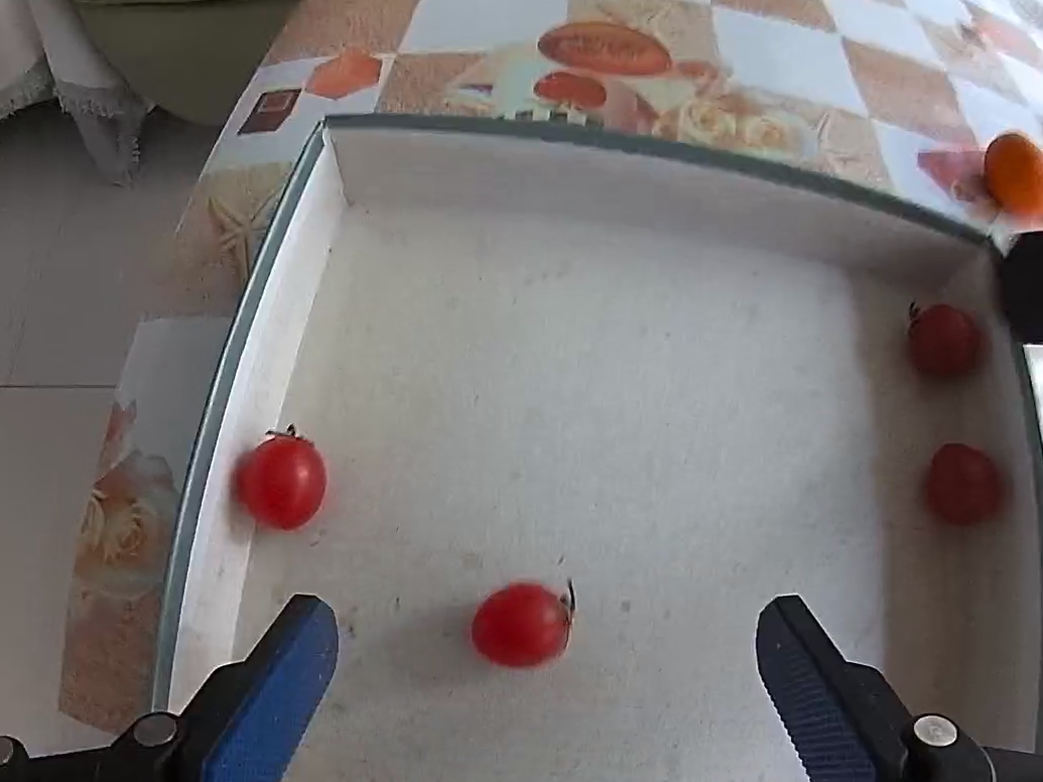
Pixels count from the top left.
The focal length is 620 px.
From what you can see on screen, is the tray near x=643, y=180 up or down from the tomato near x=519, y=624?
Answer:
up
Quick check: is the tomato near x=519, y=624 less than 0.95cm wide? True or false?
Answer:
false
